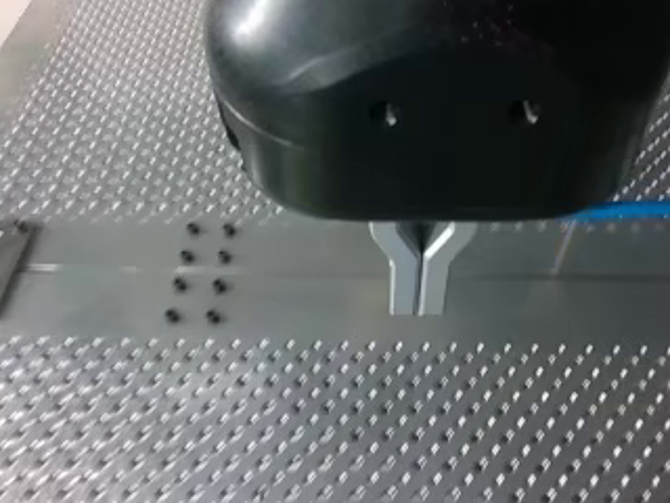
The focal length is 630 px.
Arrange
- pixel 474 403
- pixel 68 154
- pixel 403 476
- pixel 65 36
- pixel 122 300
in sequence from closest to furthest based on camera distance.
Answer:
pixel 403 476 → pixel 474 403 → pixel 122 300 → pixel 68 154 → pixel 65 36

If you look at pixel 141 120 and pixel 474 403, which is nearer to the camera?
pixel 474 403

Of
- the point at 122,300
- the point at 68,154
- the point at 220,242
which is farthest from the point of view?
the point at 68,154

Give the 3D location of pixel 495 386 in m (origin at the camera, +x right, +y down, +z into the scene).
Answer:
(0.114, 0.096, 0.446)

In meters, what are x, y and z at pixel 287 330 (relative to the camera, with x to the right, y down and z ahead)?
(-0.035, 0.059, 0.476)

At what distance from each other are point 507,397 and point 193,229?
0.287m

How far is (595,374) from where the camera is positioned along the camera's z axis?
448 mm

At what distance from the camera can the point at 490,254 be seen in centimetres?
52.1

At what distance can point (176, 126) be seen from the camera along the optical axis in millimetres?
635

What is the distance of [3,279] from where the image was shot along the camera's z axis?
0.507 m

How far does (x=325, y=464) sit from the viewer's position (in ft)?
1.333

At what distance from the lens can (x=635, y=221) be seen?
1.782 ft

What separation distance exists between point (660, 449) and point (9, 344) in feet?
1.512

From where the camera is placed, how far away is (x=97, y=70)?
27.51 inches

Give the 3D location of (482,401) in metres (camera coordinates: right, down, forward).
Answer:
(0.102, 0.104, 0.434)

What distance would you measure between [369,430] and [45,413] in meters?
0.218

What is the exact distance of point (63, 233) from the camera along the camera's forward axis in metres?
0.544

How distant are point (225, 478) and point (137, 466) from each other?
0.058 m

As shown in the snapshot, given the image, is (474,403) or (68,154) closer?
(474,403)

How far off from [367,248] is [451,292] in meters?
0.080

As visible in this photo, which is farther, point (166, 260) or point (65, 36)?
point (65, 36)

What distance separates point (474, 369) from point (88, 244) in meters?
0.326

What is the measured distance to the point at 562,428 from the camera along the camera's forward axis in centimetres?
41.8
